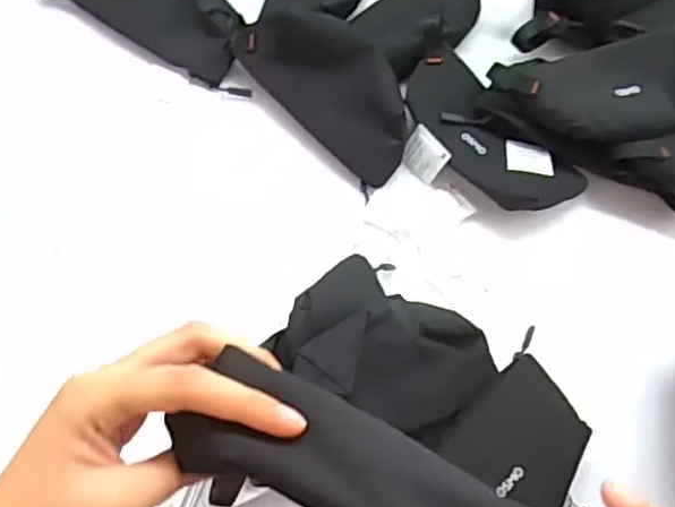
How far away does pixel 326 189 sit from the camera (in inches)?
25.85

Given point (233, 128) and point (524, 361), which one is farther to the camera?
point (233, 128)

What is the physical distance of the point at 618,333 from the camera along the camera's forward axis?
0.589 m

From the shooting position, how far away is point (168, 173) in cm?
67.0

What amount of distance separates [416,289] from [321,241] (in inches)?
3.84

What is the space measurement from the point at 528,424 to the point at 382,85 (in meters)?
0.324

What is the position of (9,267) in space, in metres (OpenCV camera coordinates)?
(-0.295, 0.013, 0.620)

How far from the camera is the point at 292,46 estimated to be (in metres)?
0.670

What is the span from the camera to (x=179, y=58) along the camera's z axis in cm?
69.6

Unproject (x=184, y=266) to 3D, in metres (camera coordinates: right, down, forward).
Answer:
(-0.144, 0.012, 0.648)

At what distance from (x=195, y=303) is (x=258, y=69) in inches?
9.25

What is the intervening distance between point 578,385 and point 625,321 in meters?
0.068

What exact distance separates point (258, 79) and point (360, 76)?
0.331 ft

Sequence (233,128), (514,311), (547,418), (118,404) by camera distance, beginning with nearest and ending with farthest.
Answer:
(118,404)
(547,418)
(514,311)
(233,128)

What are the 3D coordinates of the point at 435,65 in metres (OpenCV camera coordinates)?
(0.095, -0.183, 0.677)

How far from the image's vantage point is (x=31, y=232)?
0.634 metres

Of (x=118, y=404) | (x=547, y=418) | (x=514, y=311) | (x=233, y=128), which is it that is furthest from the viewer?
(x=233, y=128)

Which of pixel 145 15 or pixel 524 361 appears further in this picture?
pixel 145 15

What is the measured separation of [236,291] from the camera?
2.114 feet

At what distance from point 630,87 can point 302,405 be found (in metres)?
0.520

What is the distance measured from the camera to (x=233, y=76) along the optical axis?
693mm

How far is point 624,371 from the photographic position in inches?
22.75

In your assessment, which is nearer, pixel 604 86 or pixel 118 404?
pixel 118 404
